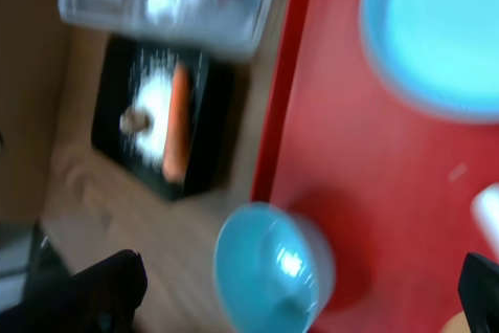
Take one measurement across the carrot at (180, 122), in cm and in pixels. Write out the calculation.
True size: about 14.4 cm
Opposite edges: (173, 182), (187, 70)
Apparent size = sqrt((187 - 173)^2 + (182 - 70)^2) = 113 px
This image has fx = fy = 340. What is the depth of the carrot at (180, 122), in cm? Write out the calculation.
Distance from the camera = focal length * true size / apparent size = 340 * 14.4 / 113 = 43.3 cm
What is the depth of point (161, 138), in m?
0.471
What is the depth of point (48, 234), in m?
0.746
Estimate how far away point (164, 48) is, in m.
0.481
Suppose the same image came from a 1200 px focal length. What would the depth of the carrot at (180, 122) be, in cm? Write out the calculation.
Distance from the camera = focal length * true size / apparent size = 1200 * 14.4 / 113 = 152.9 cm
